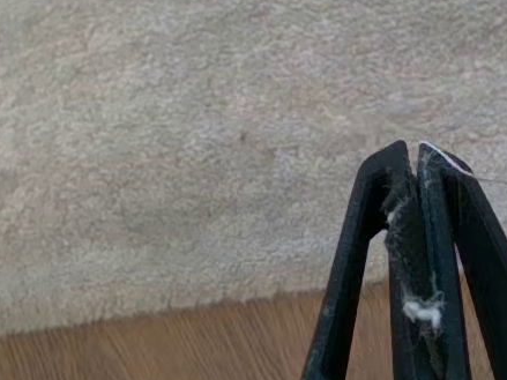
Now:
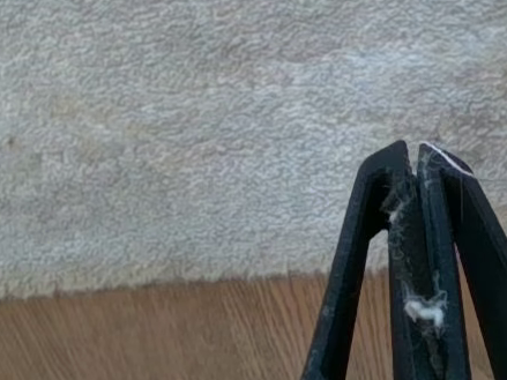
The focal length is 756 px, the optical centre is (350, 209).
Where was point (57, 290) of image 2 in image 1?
[279, 292]
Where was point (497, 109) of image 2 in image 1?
out of view
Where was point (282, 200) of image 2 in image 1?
out of view
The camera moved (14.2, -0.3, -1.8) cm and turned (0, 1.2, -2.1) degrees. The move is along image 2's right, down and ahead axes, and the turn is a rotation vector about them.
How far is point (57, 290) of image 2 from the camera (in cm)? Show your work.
Same point in image 1: (279, 292)
Lens distortion: small
With the camera's turn undone = (279, 292) rotated by (0, -1.2, 2.1) degrees = (260, 289)
Shift in x = 260 - 57 = 203 px
Pixels from centre = 260 - 350 = -90 px
Depth = (focal length × move right - pixels from centre × move ahead) / shift = (756 × 14.2 - (-90) × (-1.8)) / 203 = (10735.2 - 162) / 203 = 10573.2 / 203 = 52.1 cm
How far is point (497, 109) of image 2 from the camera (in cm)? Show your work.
Same point in image 1: out of view, so can't triangulate
Depth by eye ≈ 41.8 cm
